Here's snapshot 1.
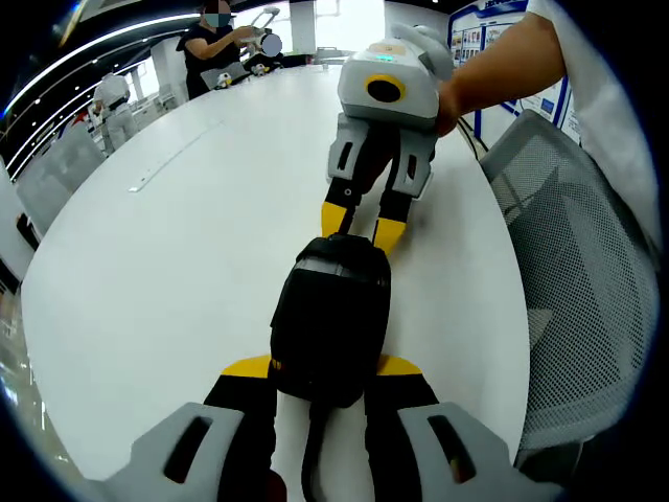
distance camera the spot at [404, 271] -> approximately 18.0 cm
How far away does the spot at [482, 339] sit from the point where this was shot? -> approximately 14.0 cm
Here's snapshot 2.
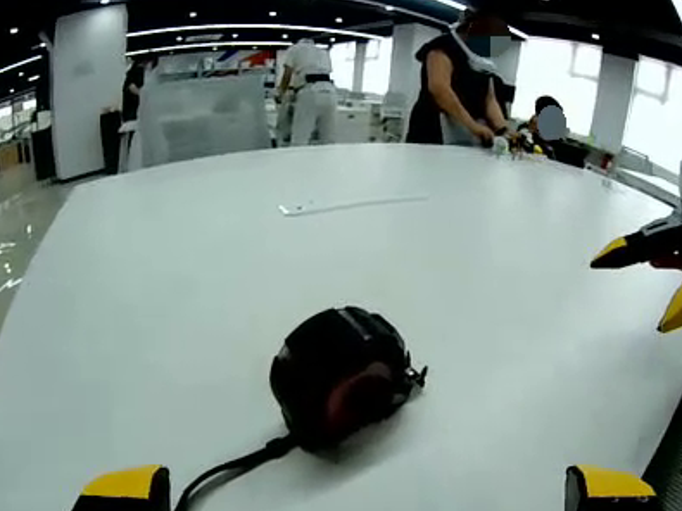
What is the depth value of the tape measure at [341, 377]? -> approximately 18.7 cm
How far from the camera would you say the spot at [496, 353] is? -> approximately 30.7 cm
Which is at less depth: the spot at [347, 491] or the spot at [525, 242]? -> the spot at [347, 491]
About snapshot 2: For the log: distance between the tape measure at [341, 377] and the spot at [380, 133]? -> approximately 499.7 cm
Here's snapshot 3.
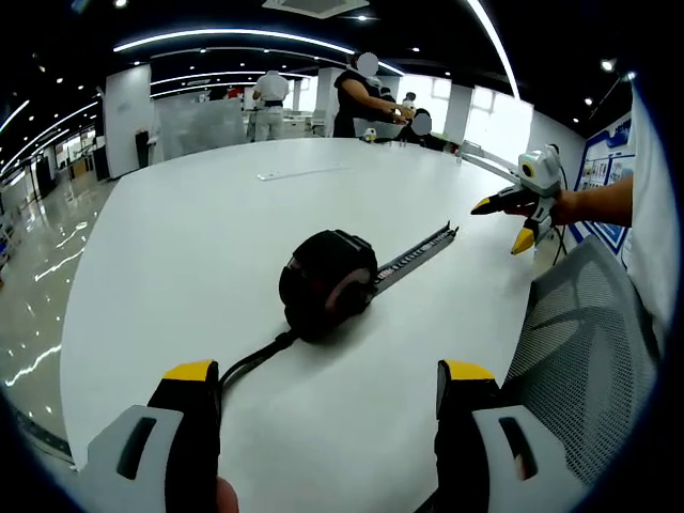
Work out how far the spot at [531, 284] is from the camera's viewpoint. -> approximately 29.8 cm
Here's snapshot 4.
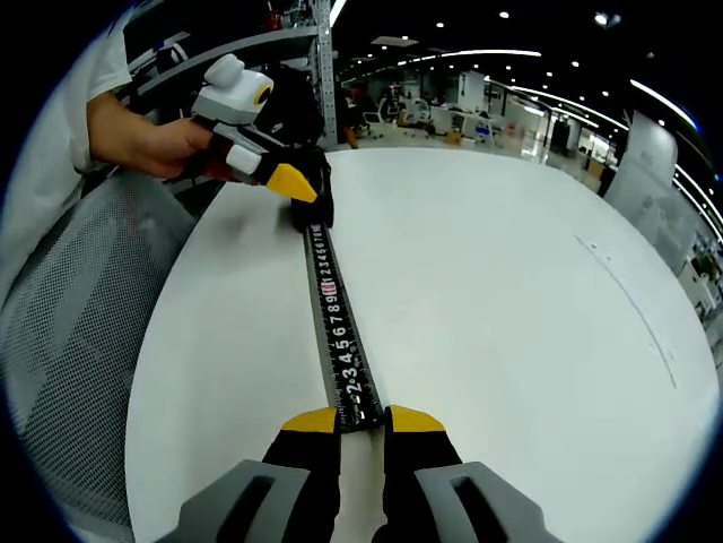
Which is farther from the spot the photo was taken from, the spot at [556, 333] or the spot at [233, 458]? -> the spot at [556, 333]
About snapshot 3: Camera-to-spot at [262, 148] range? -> approximately 84.2 cm
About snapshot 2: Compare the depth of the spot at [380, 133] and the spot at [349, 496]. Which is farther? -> the spot at [380, 133]
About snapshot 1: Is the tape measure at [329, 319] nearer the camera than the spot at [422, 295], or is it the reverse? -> the tape measure at [329, 319]
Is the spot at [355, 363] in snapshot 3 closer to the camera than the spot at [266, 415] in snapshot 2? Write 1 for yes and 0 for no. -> 1
